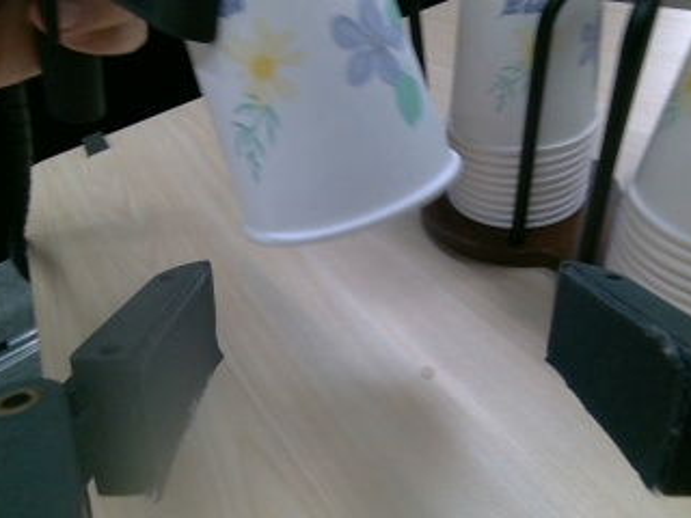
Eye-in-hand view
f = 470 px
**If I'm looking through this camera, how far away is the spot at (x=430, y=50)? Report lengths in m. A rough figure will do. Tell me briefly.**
The distance between the lens and the spot at (x=430, y=50) is 0.47 metres.

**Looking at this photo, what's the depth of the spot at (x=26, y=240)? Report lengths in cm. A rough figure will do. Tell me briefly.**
The spot at (x=26, y=240) lies at roughly 33 centimetres from the camera.

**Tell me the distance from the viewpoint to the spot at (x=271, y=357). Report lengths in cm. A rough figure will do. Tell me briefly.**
Relative to the camera, the spot at (x=271, y=357) sits at a depth of 22 centimetres.

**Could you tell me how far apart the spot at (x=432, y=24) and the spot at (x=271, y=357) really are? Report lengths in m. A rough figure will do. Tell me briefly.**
Going straight from the spot at (x=432, y=24) to the spot at (x=271, y=357) covers 0.45 metres.

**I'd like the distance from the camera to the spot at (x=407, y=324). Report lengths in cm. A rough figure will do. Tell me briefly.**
In camera coordinates, the spot at (x=407, y=324) has a depth of 22 centimetres.

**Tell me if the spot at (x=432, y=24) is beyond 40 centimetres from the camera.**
yes

